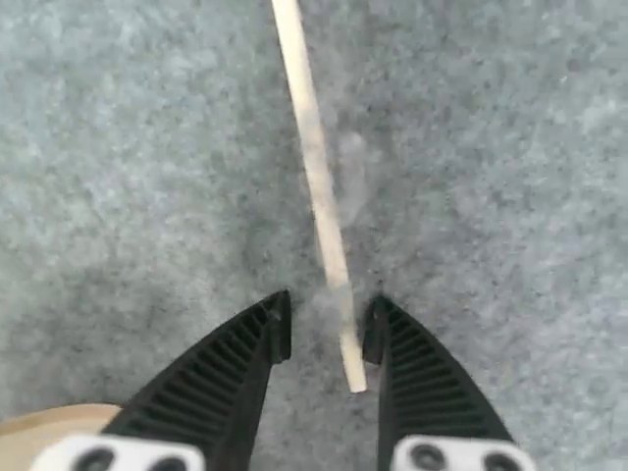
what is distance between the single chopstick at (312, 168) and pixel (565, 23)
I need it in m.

Around 0.070 m

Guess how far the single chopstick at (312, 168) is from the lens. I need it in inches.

Around 4.6 in

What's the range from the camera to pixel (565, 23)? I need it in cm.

Around 10.6 cm

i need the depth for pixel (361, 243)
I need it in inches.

Around 4.8 in

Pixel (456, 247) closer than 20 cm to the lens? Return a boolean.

True

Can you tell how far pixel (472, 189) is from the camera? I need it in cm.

Around 11.6 cm

